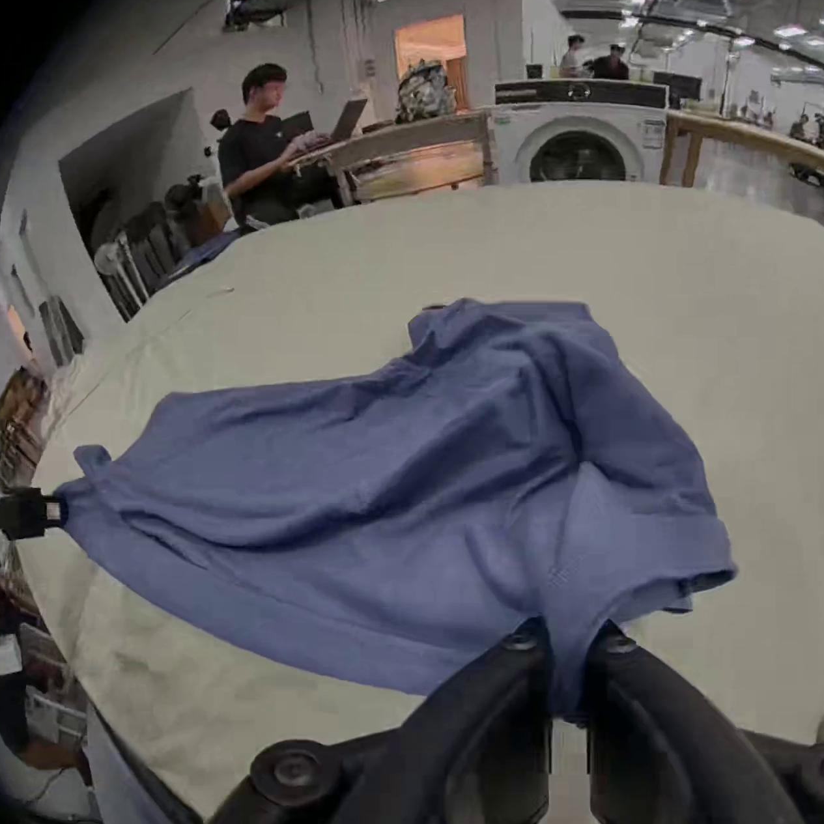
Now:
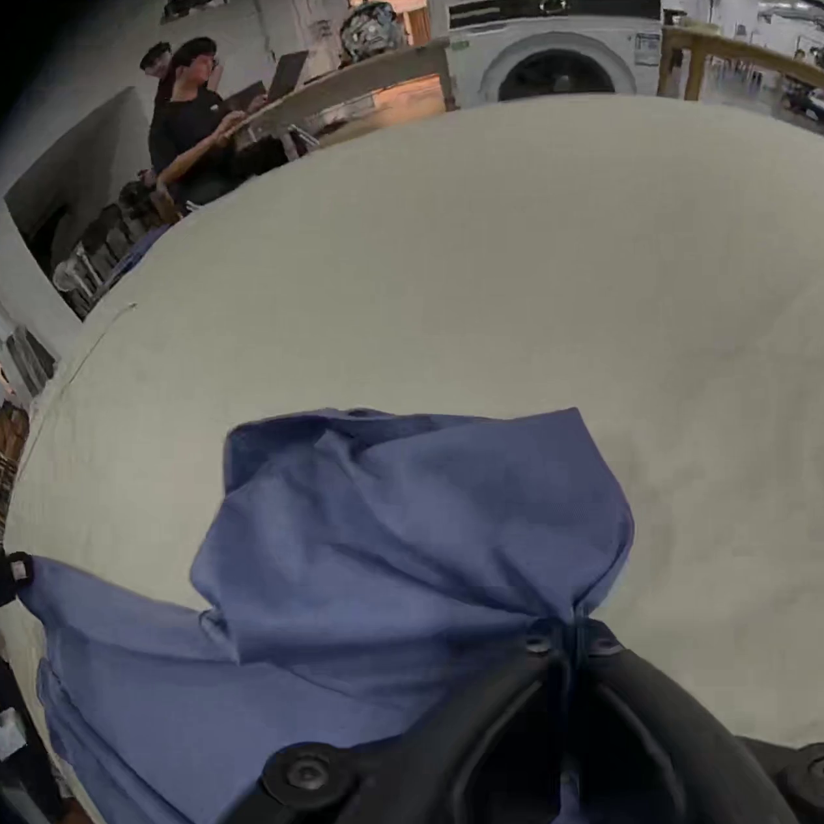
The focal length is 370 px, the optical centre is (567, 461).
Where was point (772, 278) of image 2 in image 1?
[689, 310]
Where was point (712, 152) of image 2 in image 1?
[679, 232]
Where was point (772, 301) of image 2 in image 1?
[685, 321]
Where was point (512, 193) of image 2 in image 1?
[546, 259]
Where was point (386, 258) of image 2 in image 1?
[473, 289]
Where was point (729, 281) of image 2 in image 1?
[662, 312]
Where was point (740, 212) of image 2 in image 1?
[682, 274]
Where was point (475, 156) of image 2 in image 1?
[521, 229]
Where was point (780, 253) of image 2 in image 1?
[700, 297]
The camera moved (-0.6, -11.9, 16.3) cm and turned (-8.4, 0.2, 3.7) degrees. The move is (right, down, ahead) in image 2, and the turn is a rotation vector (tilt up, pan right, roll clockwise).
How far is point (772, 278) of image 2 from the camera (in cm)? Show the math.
In image 1: (689, 310)
Lens distortion: too large to triangulate
Estimated depth: about 19.2 cm
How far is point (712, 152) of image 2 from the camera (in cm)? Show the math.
In image 1: (679, 232)
Lens distortion: too large to triangulate
Estimated depth: about 29.5 cm
